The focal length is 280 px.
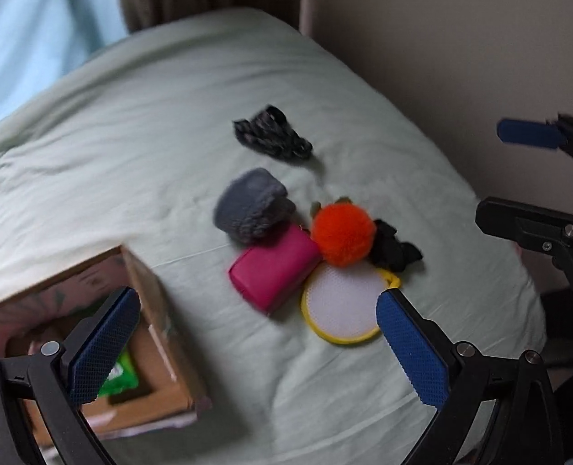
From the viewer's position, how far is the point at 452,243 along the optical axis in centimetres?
36.3

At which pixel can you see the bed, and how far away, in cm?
(122, 167), 37.5 cm

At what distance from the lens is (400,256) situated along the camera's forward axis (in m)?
0.311

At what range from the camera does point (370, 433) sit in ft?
0.842

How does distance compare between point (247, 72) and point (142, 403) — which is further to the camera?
point (247, 72)

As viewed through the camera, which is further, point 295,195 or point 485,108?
point 485,108

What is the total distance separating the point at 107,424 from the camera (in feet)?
0.579

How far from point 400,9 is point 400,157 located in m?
0.382

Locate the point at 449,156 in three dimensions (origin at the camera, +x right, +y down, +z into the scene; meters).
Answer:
(0.393, -0.171, 0.575)

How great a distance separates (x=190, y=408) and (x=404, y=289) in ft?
0.899

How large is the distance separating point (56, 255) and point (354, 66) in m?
0.812

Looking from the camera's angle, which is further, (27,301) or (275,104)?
(275,104)

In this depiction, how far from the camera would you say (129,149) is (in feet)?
1.279

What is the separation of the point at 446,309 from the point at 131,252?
1.255 ft

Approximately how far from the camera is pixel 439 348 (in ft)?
0.239

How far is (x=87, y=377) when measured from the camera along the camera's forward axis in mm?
61

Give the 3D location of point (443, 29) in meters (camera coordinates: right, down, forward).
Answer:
(0.339, -0.402, 0.398)

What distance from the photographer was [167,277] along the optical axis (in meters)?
0.318
